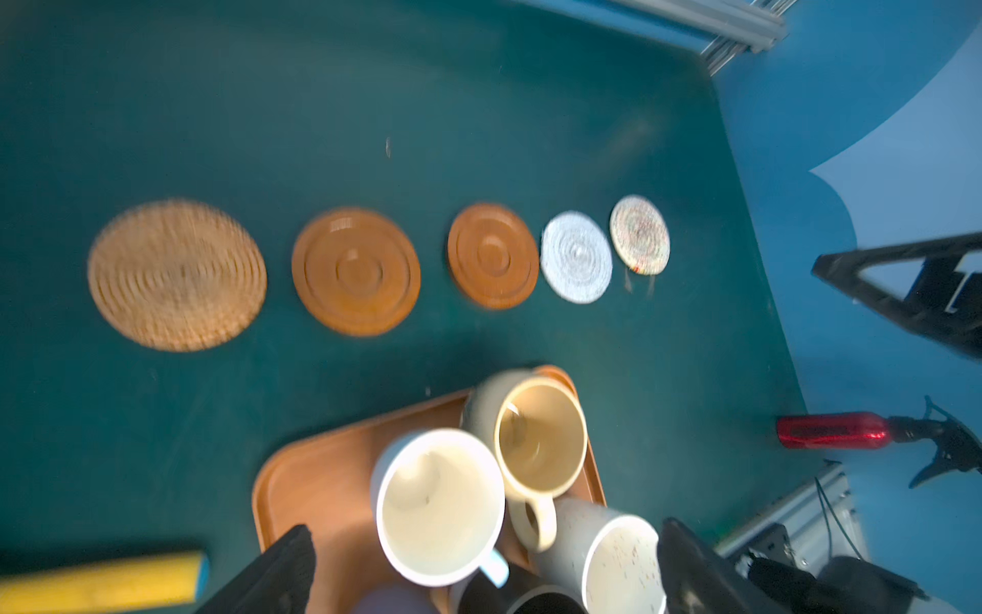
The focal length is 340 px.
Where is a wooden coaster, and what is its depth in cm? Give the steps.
Position in the image: (175, 261)
Edges: (162, 201), (192, 350)
Span in the image = sqrt((192 - 162)^2 + (350 - 201)^2) = 152 px
Actual span ≈ 10.9 cm
Depth = focal length * actual span / span in the image = 340 * 10.9 / 152 = 24.4 cm
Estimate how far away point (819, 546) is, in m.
0.523
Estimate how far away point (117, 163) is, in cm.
25.3
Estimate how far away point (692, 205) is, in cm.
52.9
